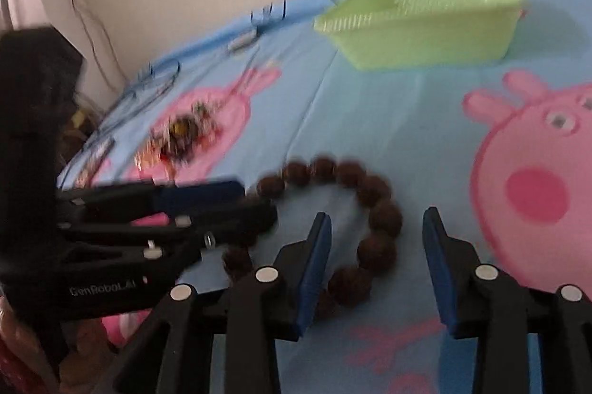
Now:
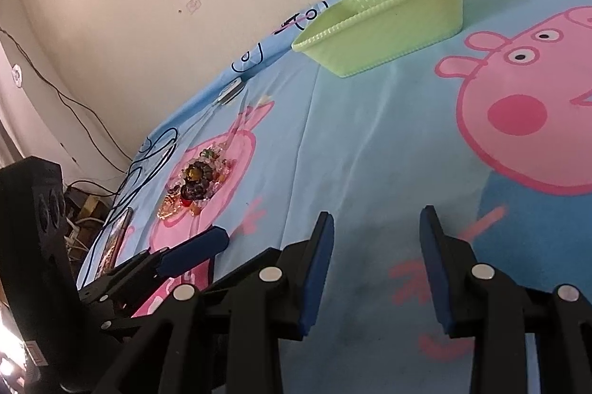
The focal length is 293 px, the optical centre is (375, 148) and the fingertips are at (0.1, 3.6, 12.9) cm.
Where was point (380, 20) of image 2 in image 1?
[421, 25]
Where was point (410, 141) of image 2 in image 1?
[414, 186]
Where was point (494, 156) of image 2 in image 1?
[500, 240]
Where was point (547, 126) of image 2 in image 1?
[564, 222]
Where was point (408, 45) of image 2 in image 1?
[441, 59]
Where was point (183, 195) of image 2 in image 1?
[163, 149]
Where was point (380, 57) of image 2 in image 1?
[407, 63]
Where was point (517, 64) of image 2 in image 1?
[553, 130]
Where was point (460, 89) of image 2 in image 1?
[485, 138]
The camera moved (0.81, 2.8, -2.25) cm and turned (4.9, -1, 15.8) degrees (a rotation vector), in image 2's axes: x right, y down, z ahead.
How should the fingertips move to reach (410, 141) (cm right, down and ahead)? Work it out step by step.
Same point in image 1: (414, 186)
Lens distortion: small
With the camera's turn undone = (414, 186) rotated by (-4.9, 1, -15.8) degrees = (432, 199)
Disparity in y = 199 - 141 = 58 px
Pixels from centre = 199 - 148 = 51 px
Depth = (focal length · move down - pixels from centre · move ahead) / disparity = (293 · 2.8 - 51 · (-2.25)) / 58 = (820.4 - (-114.75)) / 58 = 935.15 / 58 = 16.1 cm
Right of the camera = (x - centre x) · depth / focal length = (410 - 375) · 16.1 / 293 = 1.9 cm
Down from the camera = (y - centre y) · depth / focal length = (141 - 148) · 16.1 / 293 = -0.4 cm
From the fingertips = (right, down, depth) - fingertips = (1.9, -0.4, 16.1) - (0.1, 3.6, 12.9) = (1.8, -4.0, 3.2) cm
Between the fingers? no
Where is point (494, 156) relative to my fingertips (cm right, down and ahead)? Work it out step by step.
Same point in image 1: (500, 240)
Lens distortion: noticeable, but triangulation still works here
With the camera's turn undone = (500, 240) rotated by (-4.9, 1, -15.8) degrees = (534, 229)
Disparity in y = 229 - 156 = 73 px
Pixels from centre = 229 - 148 = 81 px
Depth = (focal length · move down - pixels from centre · move ahead) / disparity = (293 · 2.8 - 81 · (-2.25)) / 73 = (820.4 - (-182.25)) / 73 = 1002.65 / 73 = 13.7 cm
Right of the camera ≈ 6.0 cm
Down from the camera ≈ 0.4 cm
From the fingertips = (right, down, depth) - fingertips = (6.0, 0.4, 13.7) - (0.1, 3.6, 12.9) = (5.9, -3.2, 0.8) cm
Between the fingers? no
